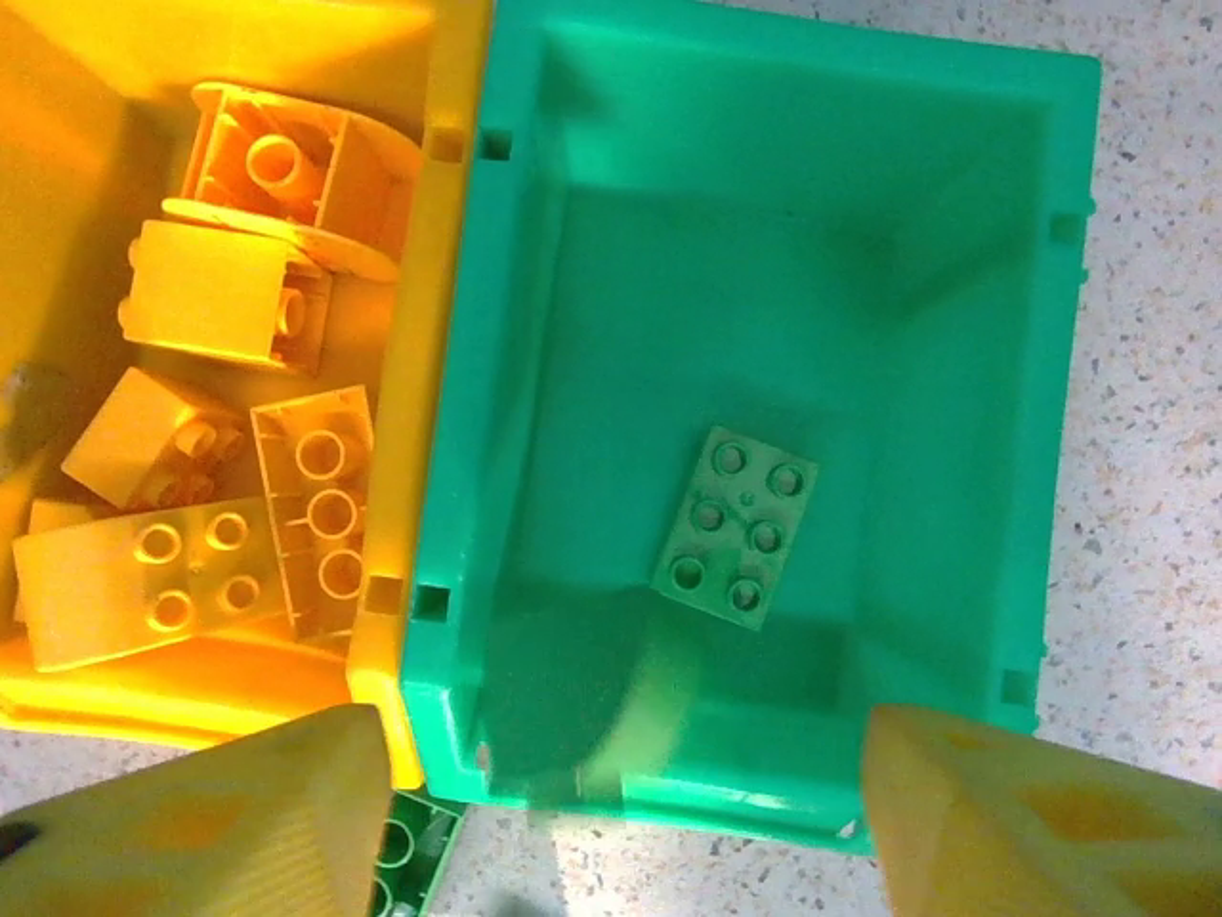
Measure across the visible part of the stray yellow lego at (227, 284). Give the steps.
Actual size: about 3.2 cm
Edge pixels: (214, 356), (237, 234)
Size in the image = sqrt((237 - 214)^2 + (356 - 234)^2) = 124 px
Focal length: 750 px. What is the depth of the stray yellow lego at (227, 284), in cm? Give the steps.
Depth = focal length * actual size / size in the image = 750 * 3.2 / 124 = 19.4 cm
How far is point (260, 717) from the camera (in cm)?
17.6
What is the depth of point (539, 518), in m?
0.22
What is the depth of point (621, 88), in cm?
16.1
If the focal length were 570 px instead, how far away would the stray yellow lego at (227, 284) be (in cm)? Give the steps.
Depth = focal length * actual size / size in the image = 570 * 3.2 / 124 = 14.7 cm
